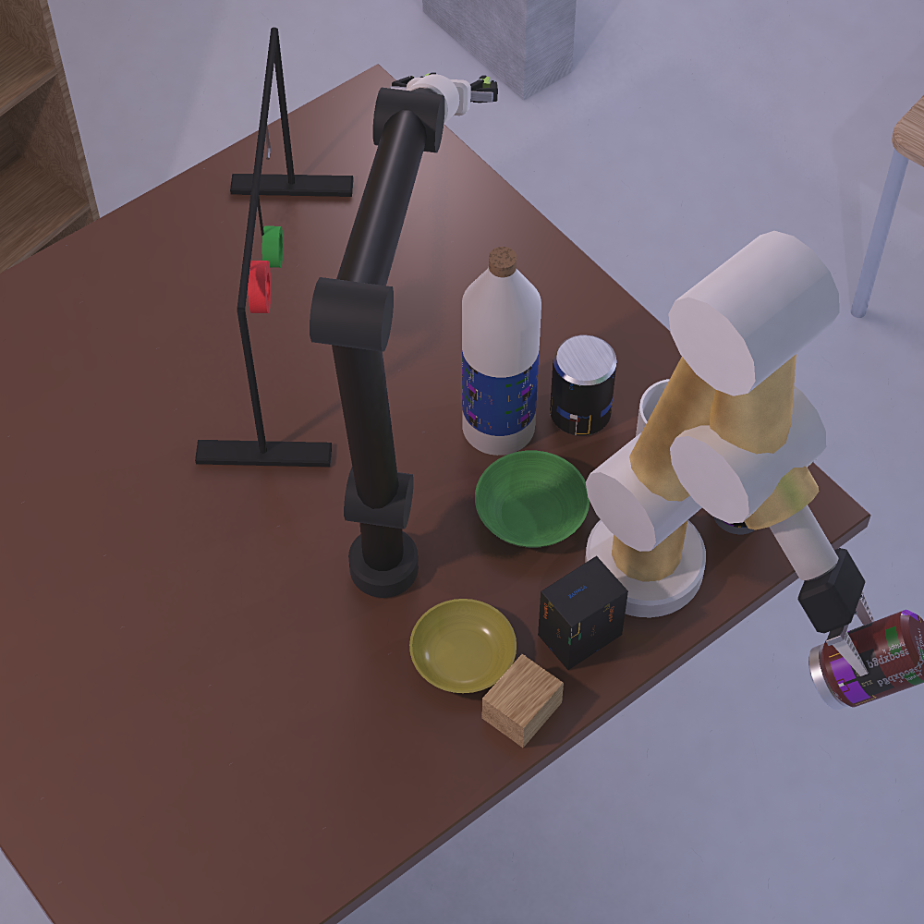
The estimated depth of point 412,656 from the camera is 205 cm.
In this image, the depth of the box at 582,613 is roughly 200 cm.
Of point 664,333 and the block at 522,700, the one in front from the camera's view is the block at 522,700.
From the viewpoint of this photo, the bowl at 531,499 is 220 cm away.
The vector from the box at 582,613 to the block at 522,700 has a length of 11 cm.
